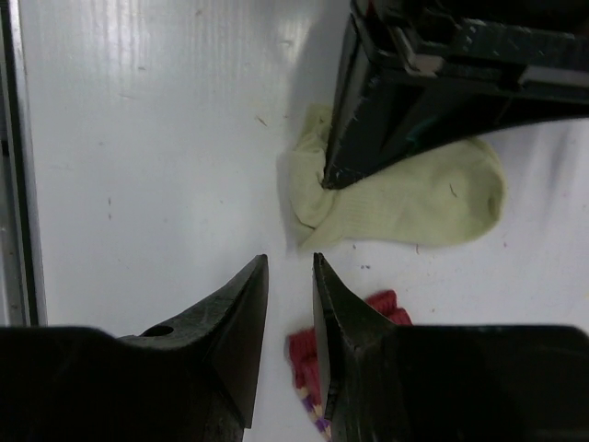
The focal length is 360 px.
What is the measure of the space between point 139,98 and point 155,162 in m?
0.032

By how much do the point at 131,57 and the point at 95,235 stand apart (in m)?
0.091

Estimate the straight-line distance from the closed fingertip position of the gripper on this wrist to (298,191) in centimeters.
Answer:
5.7

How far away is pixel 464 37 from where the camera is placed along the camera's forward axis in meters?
0.105

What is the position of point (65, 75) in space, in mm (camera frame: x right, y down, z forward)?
(-111, -67, 168)

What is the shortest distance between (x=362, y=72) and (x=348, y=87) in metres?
0.025

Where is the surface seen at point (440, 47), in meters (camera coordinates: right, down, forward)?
(0.041, -0.050, 0.105)

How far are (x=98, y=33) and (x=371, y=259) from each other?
0.188 metres

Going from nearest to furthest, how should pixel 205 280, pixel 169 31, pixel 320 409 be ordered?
pixel 169 31, pixel 205 280, pixel 320 409

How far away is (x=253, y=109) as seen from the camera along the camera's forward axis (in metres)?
0.191

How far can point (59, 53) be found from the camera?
166mm

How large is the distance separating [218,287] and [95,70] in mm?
128

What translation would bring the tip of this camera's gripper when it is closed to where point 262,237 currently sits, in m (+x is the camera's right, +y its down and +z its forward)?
(-0.017, -0.008, 0.059)

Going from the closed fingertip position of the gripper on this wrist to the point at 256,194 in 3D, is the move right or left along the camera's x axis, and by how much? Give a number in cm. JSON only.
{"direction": "left", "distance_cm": 2.0}

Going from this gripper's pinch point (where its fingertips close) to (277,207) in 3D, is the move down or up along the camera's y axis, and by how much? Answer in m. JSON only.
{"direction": "up", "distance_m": 0.025}

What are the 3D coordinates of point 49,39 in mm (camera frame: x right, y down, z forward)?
(-116, -82, 164)

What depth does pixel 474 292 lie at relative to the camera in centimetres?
25.2

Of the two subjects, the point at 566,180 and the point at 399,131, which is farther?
the point at 566,180

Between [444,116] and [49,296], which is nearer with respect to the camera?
[444,116]

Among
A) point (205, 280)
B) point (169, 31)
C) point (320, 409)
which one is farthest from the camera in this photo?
point (320, 409)

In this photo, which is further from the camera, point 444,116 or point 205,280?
point 205,280

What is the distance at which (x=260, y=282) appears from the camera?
13.4 cm

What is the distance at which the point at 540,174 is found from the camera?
0.242 meters

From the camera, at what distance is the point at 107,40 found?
0.553ft

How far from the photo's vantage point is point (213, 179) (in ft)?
0.639

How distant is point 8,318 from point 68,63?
13.3 cm

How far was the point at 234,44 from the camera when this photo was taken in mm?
181
